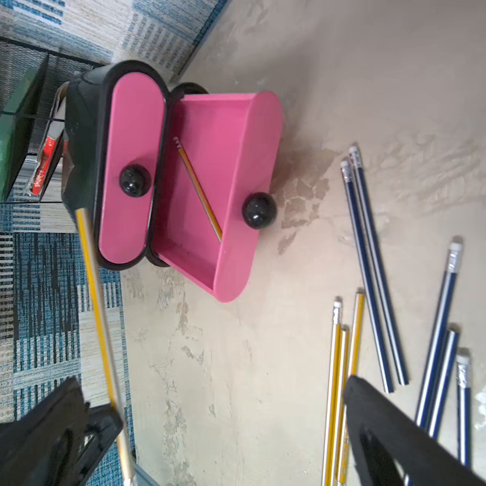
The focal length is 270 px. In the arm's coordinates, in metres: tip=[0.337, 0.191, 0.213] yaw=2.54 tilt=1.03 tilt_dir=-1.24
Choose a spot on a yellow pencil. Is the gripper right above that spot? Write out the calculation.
Yellow pencil: at (181, 150)
Going straight down, the gripper lands at: (420, 324)
Offset right in the picture ≈ -0.211 m
Offset up in the picture ≈ 0.172 m
Picture right, in the arm's axes = (cos(yaw), sin(yaw)) = (cos(2.54), sin(2.54)) = (-0.824, 0.566)
Picture up, in the arm's axes = (-sin(yaw), cos(yaw)) = (-0.566, -0.824)
Move = offset right × picture right + offset up × picture up = -0.211 × (-0.824, 0.566) + 0.172 × (-0.566, -0.824) = (0.077, -0.261) m
Target = tip + move = (0.337, 0.191) + (0.077, -0.261) = (0.414, -0.070) m
Length of the move = √(0.077² + (-0.261)²) = 0.272 m
Lined up (within 0.02 m)? 0.272 ≥ 0.02, so no
